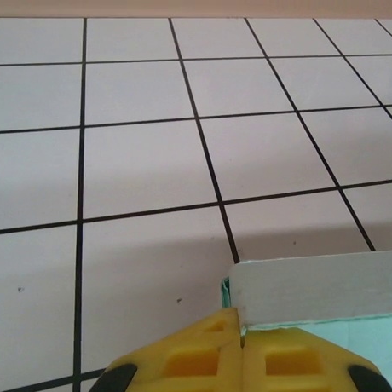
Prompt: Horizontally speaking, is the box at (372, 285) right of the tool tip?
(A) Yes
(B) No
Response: A

